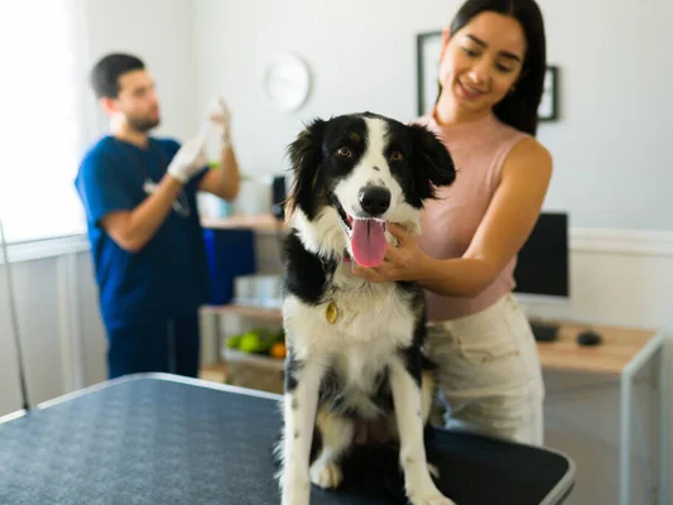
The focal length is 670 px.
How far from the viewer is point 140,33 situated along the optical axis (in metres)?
3.58

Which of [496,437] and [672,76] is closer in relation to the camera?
[496,437]

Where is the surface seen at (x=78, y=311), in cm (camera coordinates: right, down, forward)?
(-125, 28, 325)

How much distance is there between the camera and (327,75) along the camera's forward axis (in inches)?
136

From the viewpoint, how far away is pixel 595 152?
2762mm

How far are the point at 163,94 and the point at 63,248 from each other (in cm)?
111

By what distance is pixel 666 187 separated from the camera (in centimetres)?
262

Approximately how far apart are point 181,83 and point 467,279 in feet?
9.92

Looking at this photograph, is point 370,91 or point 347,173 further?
point 370,91

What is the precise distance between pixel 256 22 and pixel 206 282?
5.20 ft

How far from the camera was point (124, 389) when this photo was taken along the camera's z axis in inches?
76.4

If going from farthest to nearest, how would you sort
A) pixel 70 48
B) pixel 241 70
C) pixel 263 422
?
pixel 241 70, pixel 70 48, pixel 263 422

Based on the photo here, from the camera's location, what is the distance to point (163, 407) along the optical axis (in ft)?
5.87

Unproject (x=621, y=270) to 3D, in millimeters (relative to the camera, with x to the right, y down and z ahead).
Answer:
(1196, 77, 2770)

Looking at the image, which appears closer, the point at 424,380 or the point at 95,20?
the point at 424,380

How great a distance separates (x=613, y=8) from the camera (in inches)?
104

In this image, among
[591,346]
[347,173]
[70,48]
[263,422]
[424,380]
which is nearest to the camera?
[347,173]

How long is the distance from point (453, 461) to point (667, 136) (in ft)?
5.95

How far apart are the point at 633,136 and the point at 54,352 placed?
8.94 feet

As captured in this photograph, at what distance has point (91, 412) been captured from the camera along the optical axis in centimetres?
177

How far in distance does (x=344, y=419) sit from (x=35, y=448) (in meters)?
0.74

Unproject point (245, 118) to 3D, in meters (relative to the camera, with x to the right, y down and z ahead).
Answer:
(-0.52, -0.76, 3.80)

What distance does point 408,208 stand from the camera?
1.23m
